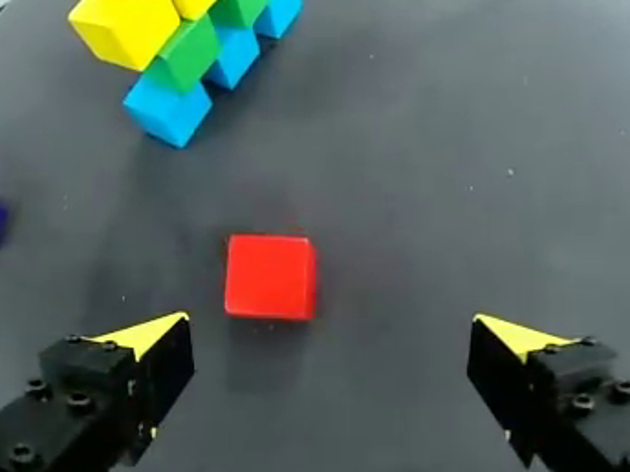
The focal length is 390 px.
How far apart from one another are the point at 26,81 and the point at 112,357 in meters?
0.281

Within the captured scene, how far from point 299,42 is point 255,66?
0.030 metres

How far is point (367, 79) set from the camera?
0.638ft

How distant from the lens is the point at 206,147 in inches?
7.63

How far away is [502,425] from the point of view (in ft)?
0.265

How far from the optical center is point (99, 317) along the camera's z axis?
0.578 feet

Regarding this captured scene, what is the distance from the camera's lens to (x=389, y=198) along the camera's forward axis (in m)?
0.178

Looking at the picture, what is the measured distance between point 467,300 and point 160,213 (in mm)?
155

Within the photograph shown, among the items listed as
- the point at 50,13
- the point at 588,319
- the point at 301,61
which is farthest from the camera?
the point at 50,13

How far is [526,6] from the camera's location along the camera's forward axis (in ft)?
0.653

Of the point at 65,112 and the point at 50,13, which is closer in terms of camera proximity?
the point at 65,112

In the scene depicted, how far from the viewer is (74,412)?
57 millimetres

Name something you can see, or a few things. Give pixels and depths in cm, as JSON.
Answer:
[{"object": "loose red cube", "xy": [271, 277], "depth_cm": 14.4}]

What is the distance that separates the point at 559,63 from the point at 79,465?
0.278 meters

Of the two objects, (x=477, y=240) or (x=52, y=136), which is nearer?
(x=477, y=240)

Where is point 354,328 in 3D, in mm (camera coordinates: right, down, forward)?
(17, 41, 165)

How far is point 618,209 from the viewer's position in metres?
0.162

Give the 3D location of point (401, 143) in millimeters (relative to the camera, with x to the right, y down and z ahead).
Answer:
(43, -45, 183)
